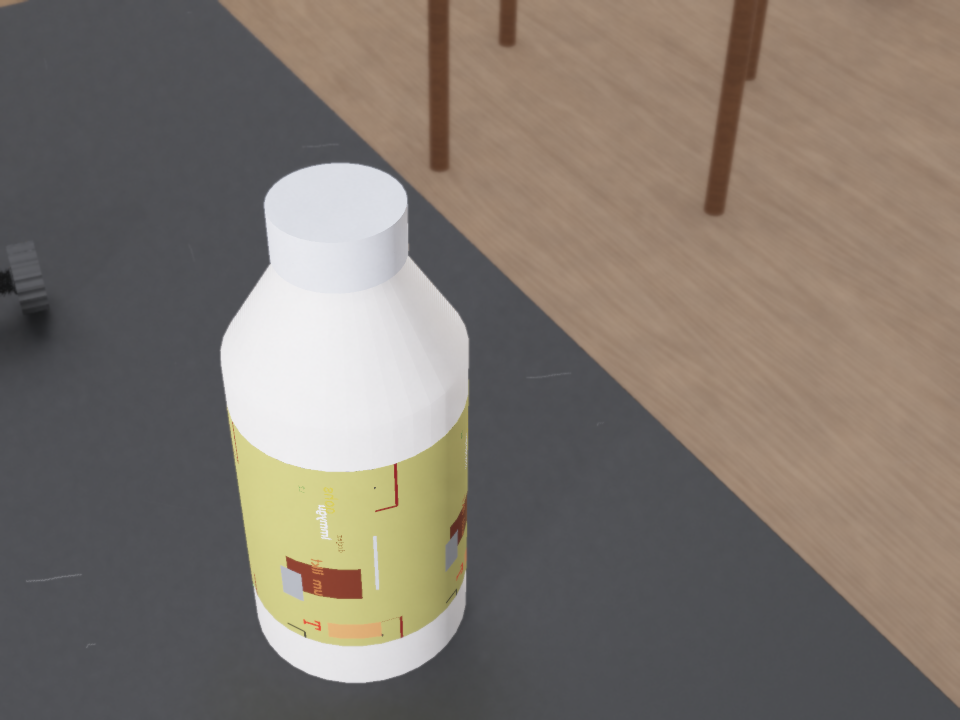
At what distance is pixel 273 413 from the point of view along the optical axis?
0.950 ft

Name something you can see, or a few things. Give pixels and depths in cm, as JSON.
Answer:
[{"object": "bottle", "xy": [350, 432], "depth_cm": 28.8}]

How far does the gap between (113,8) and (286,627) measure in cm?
39.6

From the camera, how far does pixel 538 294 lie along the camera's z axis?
163.9 centimetres

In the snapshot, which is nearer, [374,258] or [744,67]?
[374,258]

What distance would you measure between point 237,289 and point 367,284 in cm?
19.9

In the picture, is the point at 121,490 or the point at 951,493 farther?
the point at 951,493

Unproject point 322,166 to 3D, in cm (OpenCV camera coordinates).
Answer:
(-3.4, -4.2, 29.3)

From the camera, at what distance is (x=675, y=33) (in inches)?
85.39

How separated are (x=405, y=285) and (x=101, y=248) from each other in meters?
0.23

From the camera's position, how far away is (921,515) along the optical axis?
4.486ft

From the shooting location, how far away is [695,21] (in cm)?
220.2

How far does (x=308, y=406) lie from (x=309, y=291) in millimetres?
25

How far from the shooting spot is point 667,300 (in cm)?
163.3

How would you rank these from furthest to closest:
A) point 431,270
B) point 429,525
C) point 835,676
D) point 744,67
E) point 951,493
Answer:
point 744,67 → point 951,493 → point 431,270 → point 835,676 → point 429,525

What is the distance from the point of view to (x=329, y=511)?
11.95 inches

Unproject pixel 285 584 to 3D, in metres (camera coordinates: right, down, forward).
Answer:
(-0.047, 0.055, 0.327)

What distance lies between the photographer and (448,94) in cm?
177.5
